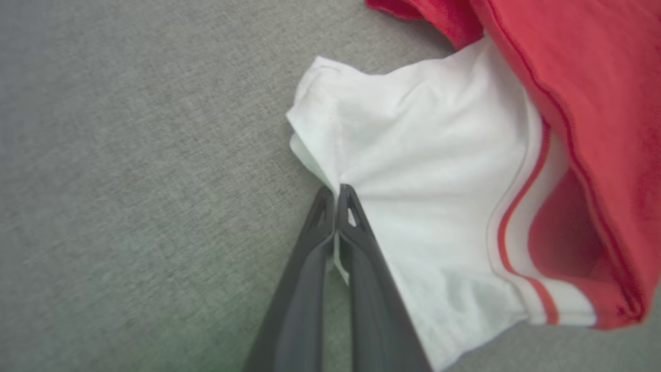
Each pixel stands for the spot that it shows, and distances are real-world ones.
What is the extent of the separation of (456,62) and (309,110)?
0.078 meters

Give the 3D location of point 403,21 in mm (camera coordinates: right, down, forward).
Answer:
(40, -91, 141)

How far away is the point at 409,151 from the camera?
0.106m

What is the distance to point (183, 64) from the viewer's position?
0.113 meters

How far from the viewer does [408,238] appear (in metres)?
0.102

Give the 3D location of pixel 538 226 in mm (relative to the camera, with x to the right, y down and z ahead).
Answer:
(85, 17, 107)

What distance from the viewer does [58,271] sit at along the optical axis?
0.084 meters

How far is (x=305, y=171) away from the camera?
107mm

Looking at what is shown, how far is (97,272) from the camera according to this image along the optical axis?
86mm

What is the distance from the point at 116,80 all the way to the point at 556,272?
0.199 metres

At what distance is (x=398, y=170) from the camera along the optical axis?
10.6cm

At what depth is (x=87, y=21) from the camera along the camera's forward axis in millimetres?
115

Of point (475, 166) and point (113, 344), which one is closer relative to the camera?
point (113, 344)

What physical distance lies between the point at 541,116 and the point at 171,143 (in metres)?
0.151

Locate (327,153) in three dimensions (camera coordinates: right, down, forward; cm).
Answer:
(-0.1, -1.3, 10.1)

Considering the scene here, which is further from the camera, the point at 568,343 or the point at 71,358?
the point at 568,343

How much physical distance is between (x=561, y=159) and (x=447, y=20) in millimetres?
83

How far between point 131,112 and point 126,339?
84 millimetres

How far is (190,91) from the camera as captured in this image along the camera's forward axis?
0.110 metres

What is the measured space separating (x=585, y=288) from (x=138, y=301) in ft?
0.514

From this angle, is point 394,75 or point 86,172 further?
point 394,75
